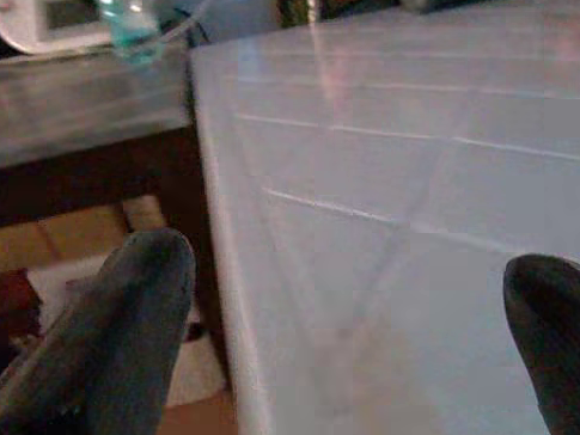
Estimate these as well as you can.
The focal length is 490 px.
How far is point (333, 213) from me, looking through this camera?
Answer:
10.7 inches
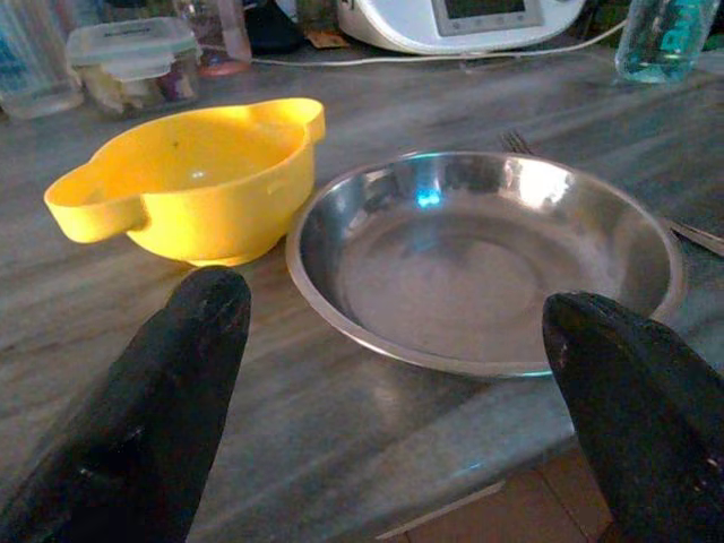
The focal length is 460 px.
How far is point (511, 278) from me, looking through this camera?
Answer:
8.5 inches
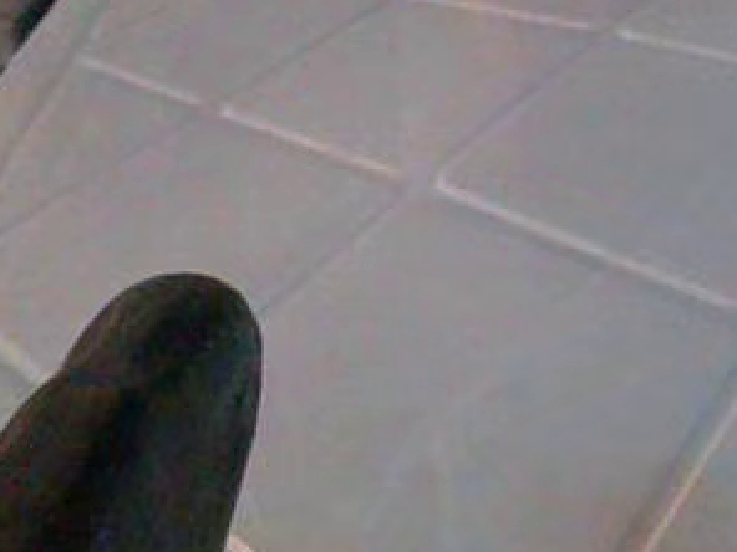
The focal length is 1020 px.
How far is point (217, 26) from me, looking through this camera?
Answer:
16.5 inches
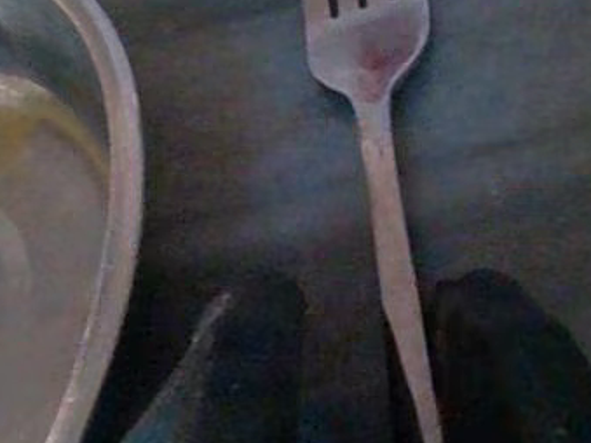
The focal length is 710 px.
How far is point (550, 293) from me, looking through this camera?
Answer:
3.7 inches
